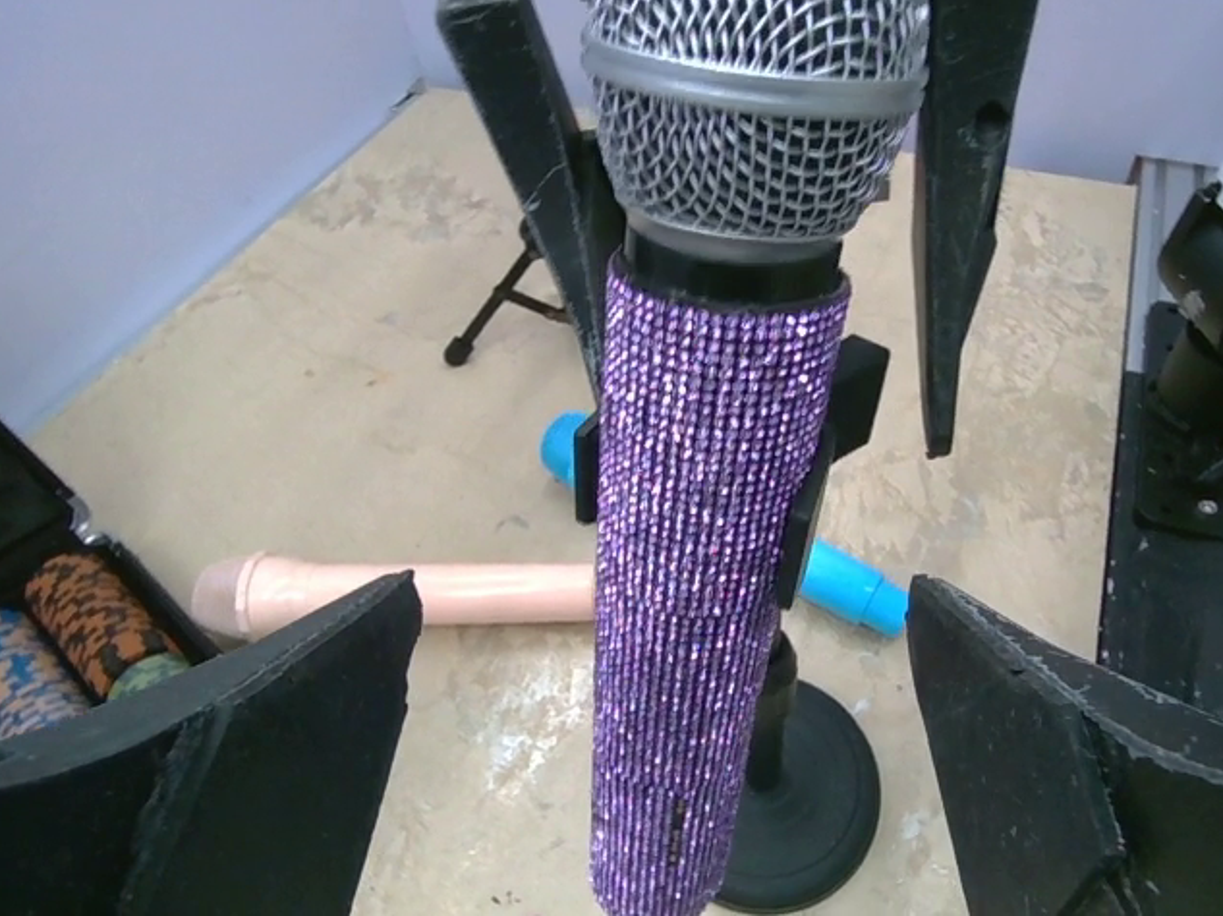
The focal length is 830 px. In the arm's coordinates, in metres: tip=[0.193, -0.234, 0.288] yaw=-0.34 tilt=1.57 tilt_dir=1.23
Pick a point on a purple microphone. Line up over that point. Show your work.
Purple microphone: at (758, 80)
Spot straight below the gripper: (673, 650)
Gap right in the picture ≈ 0.021 m
Gap up in the picture ≈ 0.032 m
Picture right, in the arm's axes = (cos(yaw), sin(yaw)) = (cos(-0.34), sin(-0.34)) = (0.943, -0.333)
Picture up, in the arm's axes = (-sin(yaw), cos(yaw)) = (0.333, 0.943)
Move = gap right × picture right + gap up × picture up = 0.021 × (0.943, -0.333) + 0.032 × (0.333, 0.943) = (0.030, 0.023) m
Target = tip + move = (0.193, -0.234) + (0.030, 0.023) = (0.223, -0.211) m
Length of the move = √(0.030² + 0.023²) = 0.038 m
Already lined up (within 0.02 m)? 0.038 ≥ 0.02, so no
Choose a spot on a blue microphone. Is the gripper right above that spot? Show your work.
Blue microphone: at (845, 586)
Spot straight below the gripper: (673, 650)
Gap right in the picture ≈ 0.064 m
Gap up in the picture ≈ 0.156 m
Picture right, in the arm's axes = (cos(yaw), sin(yaw)) = (cos(-0.34), sin(-0.34)) = (0.943, -0.333)
Picture up, in the arm's axes = (-sin(yaw), cos(yaw)) = (0.333, 0.943)
Move = gap right × picture right + gap up × picture up = 0.064 × (0.943, -0.333) + 0.156 × (0.333, 0.943) = (0.112, 0.126) m
Target = tip + move = (0.193, -0.234) + (0.112, 0.126) = (0.305, -0.108) m
Length of the move = √(0.112² + 0.126²) = 0.169 m
Lined up (within 0.02 m)? 0.169 ≥ 0.02, so no
